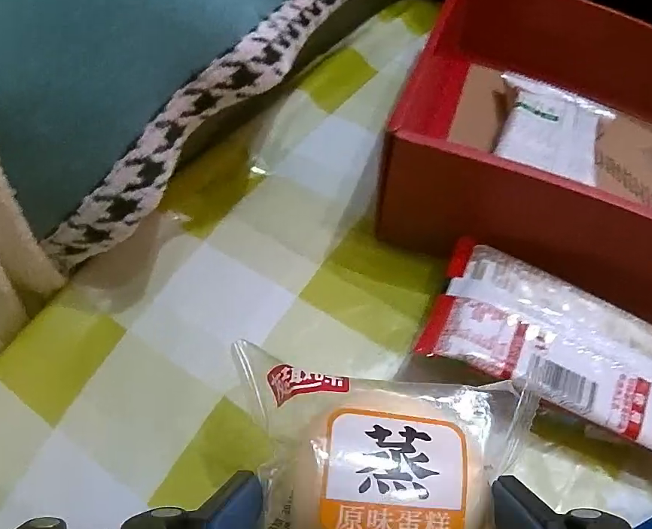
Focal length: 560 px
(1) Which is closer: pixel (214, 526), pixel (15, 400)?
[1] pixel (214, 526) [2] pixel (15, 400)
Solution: 1
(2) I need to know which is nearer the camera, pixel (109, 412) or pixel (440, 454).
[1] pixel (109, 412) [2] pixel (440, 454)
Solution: 2
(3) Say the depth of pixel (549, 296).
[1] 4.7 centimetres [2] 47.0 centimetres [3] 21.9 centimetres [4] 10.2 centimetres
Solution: 3
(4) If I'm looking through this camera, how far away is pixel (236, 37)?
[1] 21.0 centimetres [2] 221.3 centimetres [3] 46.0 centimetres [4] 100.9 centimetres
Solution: 1
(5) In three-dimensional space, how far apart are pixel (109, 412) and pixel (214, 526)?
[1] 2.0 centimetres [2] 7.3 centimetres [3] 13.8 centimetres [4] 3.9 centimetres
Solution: 3
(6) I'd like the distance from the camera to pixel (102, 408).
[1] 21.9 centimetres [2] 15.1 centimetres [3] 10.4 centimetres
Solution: 1
